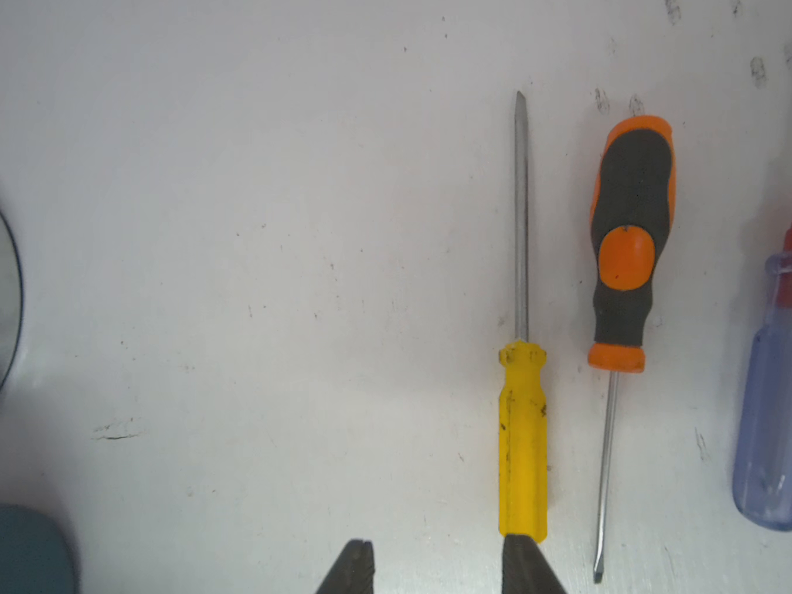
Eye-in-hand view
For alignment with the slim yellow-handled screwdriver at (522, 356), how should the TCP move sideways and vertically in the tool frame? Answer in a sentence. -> Move 3.6cm to the right and 1.3cm up to align with the slim yellow-handled screwdriver at (522, 356).
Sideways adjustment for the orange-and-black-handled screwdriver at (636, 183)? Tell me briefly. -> Should be 6.8cm to the right.
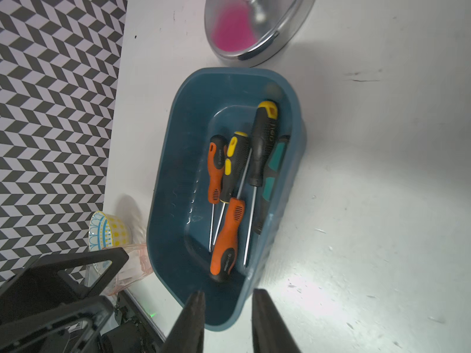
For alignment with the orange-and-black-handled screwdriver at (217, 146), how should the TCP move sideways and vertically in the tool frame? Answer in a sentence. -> Move 0.2cm to the left and 1.7cm up to align with the orange-and-black-handled screwdriver at (217, 146).
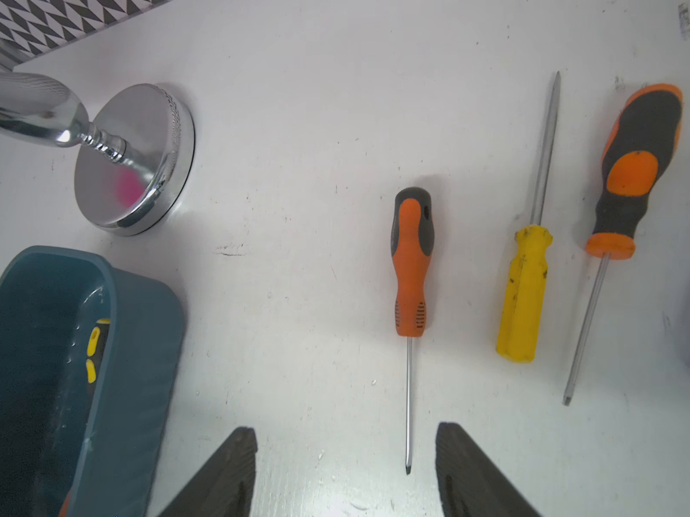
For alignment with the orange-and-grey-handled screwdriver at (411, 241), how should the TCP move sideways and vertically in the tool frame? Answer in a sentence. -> Move 4.4cm to the right and 2.7cm up to align with the orange-and-grey-handled screwdriver at (411, 241).
